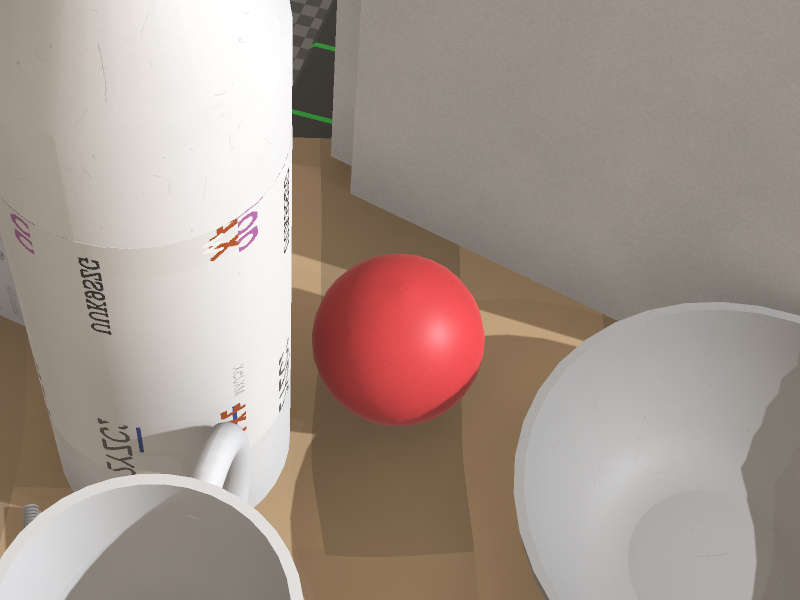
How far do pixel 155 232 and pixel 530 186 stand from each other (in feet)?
0.620

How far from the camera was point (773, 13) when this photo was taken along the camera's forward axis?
1.249 feet

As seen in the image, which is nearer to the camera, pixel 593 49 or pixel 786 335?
pixel 593 49

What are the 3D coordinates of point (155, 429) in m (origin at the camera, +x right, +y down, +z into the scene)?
(-0.068, 0.036, 0.392)

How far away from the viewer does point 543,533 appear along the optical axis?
0.427 metres

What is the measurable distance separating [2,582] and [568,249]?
23.8 cm

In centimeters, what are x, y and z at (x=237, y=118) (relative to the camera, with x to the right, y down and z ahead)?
(-3.5, -4.0, 30.7)

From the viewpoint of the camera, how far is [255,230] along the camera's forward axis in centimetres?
34.4

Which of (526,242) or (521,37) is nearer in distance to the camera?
(521,37)

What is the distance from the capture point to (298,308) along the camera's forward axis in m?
0.503

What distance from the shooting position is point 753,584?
1.467 ft

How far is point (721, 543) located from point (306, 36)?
4.526 ft

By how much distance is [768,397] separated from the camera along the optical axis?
466mm

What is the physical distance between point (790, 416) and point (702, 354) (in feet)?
0.119

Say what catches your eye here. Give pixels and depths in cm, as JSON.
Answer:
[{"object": "mug", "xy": [157, 537], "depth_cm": 37.4}]

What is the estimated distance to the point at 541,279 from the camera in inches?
20.26

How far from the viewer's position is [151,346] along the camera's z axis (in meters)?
0.359

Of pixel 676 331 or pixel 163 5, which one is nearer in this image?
pixel 163 5
